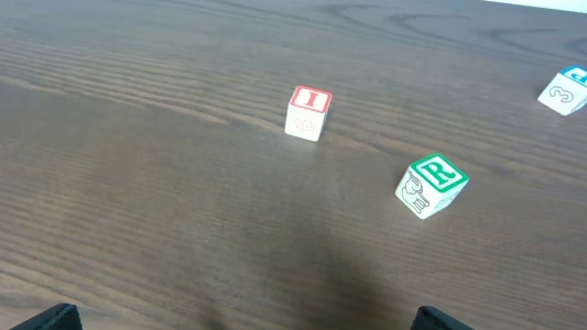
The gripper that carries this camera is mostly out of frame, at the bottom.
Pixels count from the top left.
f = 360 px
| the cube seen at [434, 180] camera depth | 24cm. |
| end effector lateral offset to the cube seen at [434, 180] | Right by 13cm. |
